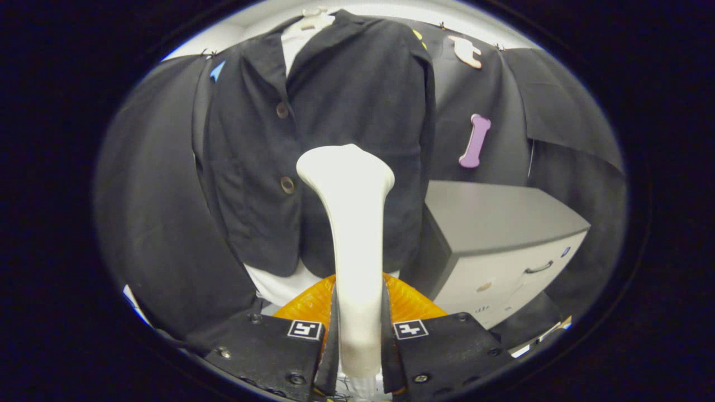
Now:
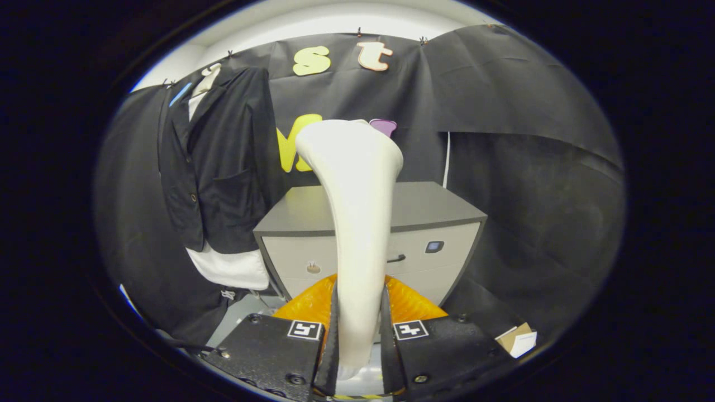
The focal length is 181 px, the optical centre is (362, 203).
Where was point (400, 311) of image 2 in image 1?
on the gripper
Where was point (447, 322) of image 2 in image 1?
on the gripper
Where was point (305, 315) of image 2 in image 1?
on the gripper
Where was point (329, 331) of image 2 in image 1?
on the gripper
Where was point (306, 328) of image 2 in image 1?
on the gripper
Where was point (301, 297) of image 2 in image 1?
on the gripper
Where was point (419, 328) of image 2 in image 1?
on the gripper
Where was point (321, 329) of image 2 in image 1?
on the gripper
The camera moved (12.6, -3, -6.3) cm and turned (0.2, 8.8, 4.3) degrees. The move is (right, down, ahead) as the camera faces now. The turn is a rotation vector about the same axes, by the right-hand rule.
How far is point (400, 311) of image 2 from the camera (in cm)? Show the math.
Same point in image 1: it moves with the camera, so can't triangulate
Estimated depth ≈ 8.1 cm
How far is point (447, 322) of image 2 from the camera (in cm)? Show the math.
Same point in image 1: it moves with the camera, so can't triangulate
Estimated depth ≈ 5.7 cm
